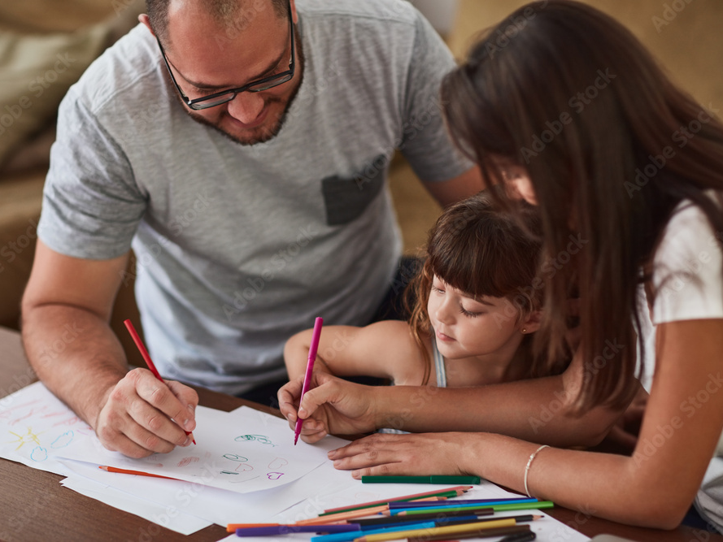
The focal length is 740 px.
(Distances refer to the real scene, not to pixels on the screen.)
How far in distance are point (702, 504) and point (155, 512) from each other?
70cm

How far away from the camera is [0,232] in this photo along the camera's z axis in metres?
2.15

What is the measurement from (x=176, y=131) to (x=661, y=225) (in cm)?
81

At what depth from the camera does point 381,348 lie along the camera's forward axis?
1.17 meters

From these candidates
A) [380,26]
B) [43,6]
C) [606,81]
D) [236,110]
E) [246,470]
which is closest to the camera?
[606,81]

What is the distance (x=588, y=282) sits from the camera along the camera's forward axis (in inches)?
31.7

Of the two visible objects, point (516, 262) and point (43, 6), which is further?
point (43, 6)

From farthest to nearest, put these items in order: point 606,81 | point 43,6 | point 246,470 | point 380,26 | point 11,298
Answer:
point 43,6 > point 11,298 > point 380,26 > point 246,470 > point 606,81

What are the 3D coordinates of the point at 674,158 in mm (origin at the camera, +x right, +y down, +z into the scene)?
(330, -119, 793)

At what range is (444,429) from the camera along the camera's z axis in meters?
1.03

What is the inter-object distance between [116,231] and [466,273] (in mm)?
620

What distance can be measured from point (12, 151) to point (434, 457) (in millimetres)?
2095

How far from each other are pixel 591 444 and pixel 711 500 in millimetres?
161

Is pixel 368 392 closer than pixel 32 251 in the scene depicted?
Yes

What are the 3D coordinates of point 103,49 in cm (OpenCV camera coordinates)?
(-88, -76, 253)

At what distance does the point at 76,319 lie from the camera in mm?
1235

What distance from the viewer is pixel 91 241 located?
1.24 meters

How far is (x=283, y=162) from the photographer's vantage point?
137 cm

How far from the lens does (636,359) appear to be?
87 centimetres

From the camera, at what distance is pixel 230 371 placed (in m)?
1.51

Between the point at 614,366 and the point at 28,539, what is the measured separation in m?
0.69

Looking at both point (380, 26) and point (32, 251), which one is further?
point (32, 251)

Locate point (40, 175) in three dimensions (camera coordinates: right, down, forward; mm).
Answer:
(-1115, -333, 2560)
